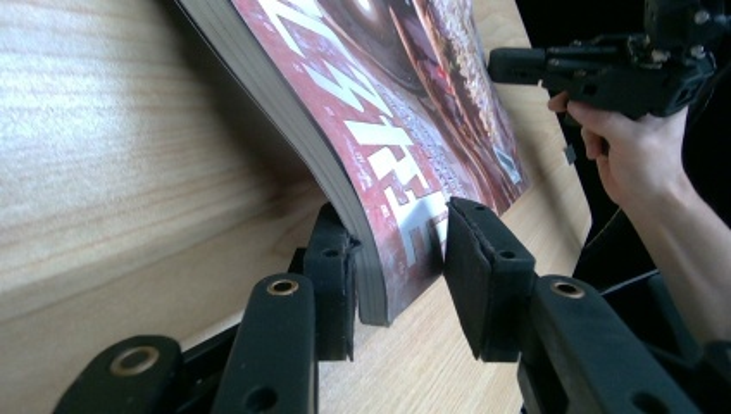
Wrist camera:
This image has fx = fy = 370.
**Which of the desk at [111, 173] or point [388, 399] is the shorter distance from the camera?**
The desk at [111, 173]

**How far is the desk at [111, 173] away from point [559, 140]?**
51.6cm

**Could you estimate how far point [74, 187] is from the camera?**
8.2cm

